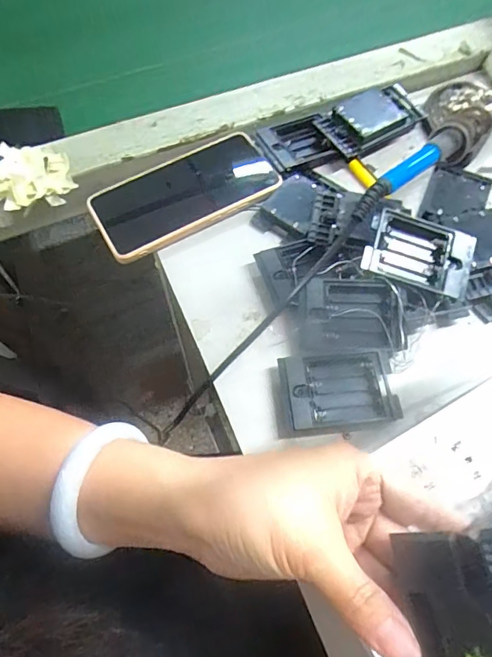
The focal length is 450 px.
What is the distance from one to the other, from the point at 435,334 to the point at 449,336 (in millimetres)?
11

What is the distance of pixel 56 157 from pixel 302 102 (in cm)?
23.8

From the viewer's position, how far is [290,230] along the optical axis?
39.4 centimetres

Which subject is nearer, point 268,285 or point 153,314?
point 268,285

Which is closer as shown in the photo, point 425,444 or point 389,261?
point 425,444

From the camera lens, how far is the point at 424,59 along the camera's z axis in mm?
478

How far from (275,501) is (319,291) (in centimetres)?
18.9

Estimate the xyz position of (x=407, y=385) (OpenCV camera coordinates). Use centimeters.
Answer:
(12.1, 4.3, 33.8)

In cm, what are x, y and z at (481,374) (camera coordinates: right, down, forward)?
(17.7, 3.4, 34.1)

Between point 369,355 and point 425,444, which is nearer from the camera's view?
point 425,444

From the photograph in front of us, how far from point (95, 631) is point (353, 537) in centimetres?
13.3

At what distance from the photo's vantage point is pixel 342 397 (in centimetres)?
33.3

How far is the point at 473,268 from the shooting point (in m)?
0.356

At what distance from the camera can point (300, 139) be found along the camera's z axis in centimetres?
44.0

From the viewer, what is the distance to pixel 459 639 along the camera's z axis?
0.168m

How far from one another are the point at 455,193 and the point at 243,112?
8.27 inches

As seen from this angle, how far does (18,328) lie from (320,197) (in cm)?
91.6

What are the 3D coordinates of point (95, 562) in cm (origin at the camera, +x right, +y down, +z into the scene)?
(-9.2, 14.3, 27.7)

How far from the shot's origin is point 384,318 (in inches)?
13.77

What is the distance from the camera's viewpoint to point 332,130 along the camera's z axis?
427 mm

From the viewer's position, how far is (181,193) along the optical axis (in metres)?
0.463

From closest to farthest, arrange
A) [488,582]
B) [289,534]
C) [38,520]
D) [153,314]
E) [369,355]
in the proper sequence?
[488,582]
[289,534]
[38,520]
[369,355]
[153,314]

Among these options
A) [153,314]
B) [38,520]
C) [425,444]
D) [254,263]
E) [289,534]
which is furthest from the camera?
[153,314]
